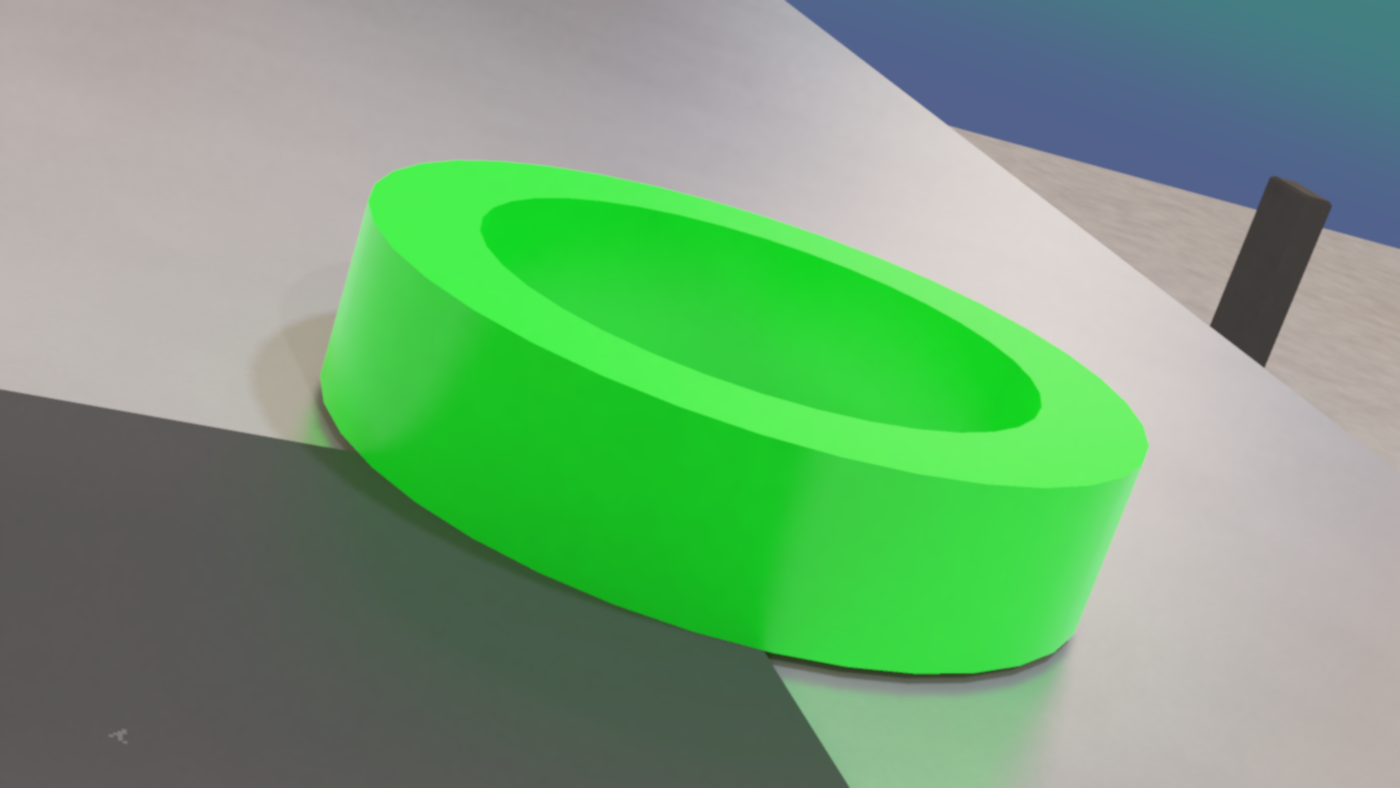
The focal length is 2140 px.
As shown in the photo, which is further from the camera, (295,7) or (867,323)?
(295,7)

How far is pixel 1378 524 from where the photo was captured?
0.37 meters

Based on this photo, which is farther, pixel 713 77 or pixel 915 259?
pixel 713 77

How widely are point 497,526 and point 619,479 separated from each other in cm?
1.6

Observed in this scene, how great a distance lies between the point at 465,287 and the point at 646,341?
7.5 cm

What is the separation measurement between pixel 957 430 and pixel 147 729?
14.8cm

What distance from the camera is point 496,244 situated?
11.36 inches

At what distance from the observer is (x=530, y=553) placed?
23.7cm

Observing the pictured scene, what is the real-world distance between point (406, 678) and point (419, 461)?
45mm

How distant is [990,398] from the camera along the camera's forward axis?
0.29 meters

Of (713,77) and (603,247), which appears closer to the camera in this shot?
(603,247)

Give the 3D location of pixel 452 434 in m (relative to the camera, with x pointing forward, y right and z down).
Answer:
(0.240, -0.028, 0.005)

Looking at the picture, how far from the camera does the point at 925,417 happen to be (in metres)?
0.31

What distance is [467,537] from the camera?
0.786 feet

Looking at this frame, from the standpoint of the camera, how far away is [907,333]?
309 mm

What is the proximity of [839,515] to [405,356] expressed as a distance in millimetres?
54

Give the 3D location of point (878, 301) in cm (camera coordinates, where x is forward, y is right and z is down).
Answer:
(31.1, 2.6, -1.3)

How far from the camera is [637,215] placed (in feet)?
1.01

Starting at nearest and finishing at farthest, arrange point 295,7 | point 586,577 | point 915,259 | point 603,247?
point 586,577 → point 603,247 → point 915,259 → point 295,7

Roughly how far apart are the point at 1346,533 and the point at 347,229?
0.17 m

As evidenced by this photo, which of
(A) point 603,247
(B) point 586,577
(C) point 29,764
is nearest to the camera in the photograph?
(C) point 29,764

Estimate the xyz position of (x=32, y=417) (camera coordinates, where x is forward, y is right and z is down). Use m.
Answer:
(0.233, -0.073, 0.003)

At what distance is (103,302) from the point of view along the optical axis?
278 mm
